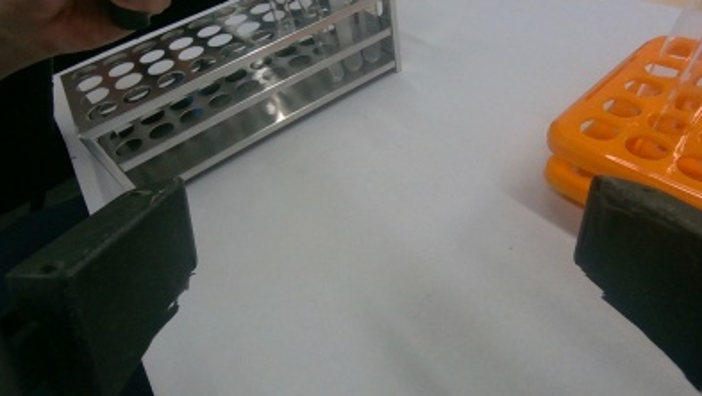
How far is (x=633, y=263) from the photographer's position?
6.9 cm

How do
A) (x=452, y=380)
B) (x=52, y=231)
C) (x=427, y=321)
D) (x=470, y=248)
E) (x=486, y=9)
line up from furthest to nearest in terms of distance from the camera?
(x=486, y=9) → (x=52, y=231) → (x=470, y=248) → (x=427, y=321) → (x=452, y=380)

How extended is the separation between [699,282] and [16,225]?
469mm

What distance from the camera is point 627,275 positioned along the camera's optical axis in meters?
0.070

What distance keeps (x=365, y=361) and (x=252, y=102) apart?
0.641 ft

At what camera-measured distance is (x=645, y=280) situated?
6.8 centimetres

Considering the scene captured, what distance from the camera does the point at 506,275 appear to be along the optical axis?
202 millimetres

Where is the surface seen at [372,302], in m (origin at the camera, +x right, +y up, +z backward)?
(0.011, -0.055, -0.205)

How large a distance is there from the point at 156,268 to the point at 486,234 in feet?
0.608

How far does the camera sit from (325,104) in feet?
1.093

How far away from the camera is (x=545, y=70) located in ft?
1.027

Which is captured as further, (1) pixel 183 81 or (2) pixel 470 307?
(1) pixel 183 81

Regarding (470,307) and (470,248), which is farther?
(470,248)

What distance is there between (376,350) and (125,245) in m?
0.148

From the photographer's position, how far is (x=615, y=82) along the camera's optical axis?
0.213 metres

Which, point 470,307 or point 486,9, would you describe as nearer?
point 470,307

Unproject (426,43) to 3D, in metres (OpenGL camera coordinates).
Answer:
(0.073, 0.150, -0.373)

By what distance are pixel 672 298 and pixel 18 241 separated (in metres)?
0.439

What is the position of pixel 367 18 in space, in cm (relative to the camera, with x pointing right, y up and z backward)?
(1.3, 14.4, -30.9)

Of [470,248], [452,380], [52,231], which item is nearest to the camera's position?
[452,380]

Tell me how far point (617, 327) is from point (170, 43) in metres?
0.336

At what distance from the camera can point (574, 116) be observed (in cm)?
20.1

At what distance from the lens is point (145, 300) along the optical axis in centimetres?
7.0
